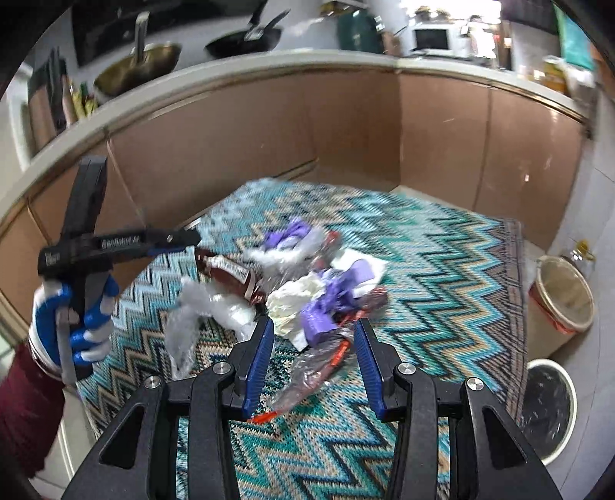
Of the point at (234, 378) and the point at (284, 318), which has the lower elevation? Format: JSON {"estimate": "point at (284, 318)"}
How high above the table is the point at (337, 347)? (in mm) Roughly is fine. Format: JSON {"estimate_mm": 20}
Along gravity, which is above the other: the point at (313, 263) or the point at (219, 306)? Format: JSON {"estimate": "point at (219, 306)"}
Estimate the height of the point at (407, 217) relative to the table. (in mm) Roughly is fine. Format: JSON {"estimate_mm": 0}
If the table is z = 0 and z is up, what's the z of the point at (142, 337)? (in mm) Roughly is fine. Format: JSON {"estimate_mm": 0}
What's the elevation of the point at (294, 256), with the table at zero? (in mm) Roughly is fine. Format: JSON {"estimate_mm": 20}
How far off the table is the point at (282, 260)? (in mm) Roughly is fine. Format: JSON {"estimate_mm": 22}
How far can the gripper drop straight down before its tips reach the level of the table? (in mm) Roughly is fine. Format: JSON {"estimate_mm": 103}
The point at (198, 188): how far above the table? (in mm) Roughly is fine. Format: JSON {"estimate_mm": 26}
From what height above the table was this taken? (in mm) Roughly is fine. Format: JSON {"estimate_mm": 218}
